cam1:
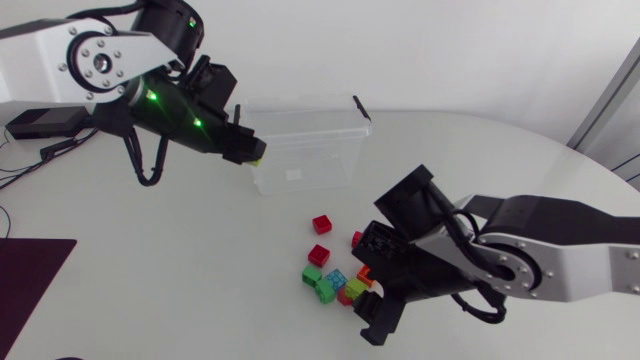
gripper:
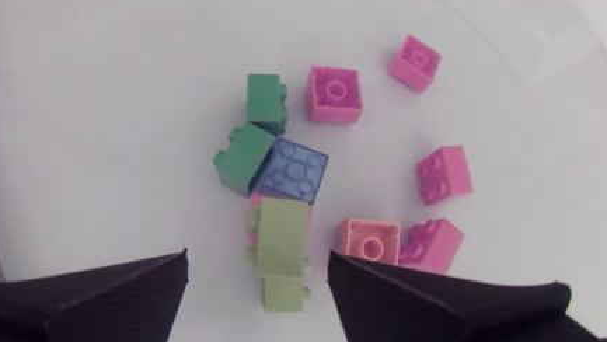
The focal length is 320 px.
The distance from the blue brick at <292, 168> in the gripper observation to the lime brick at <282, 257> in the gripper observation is 6.0 cm.
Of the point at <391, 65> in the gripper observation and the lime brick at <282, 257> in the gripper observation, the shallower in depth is the lime brick at <282, 257> in the gripper observation.
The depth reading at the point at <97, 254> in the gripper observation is 16.4 cm.
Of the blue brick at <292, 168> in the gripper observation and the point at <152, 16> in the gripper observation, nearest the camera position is the blue brick at <292, 168> in the gripper observation.
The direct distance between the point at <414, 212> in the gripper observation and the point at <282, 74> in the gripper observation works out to 13.1 cm.
